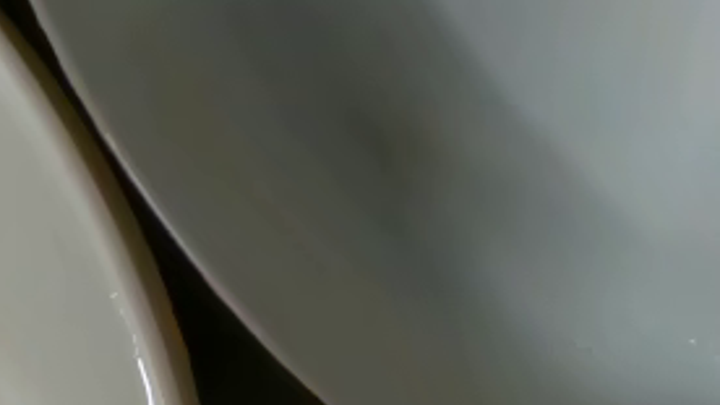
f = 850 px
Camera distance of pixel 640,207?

8.8 cm.

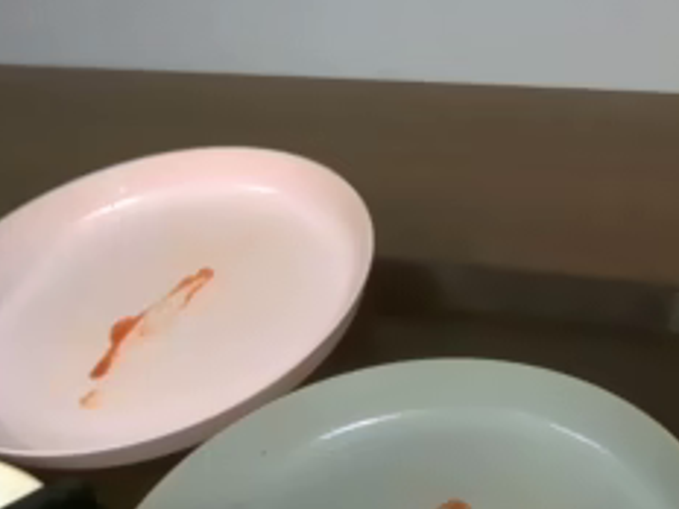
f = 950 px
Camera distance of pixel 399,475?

33.5 cm.

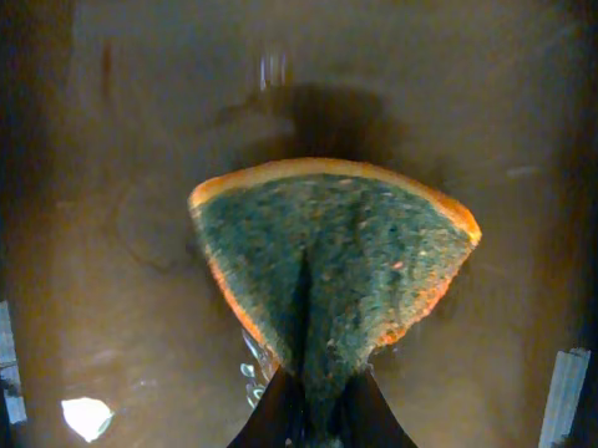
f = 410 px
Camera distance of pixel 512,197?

10.8 cm.

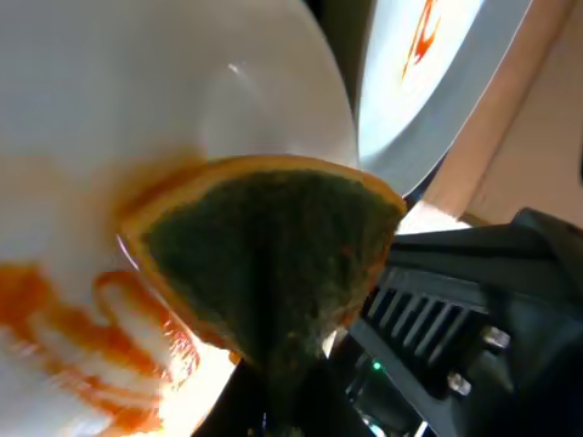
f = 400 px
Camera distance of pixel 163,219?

8.2 cm.

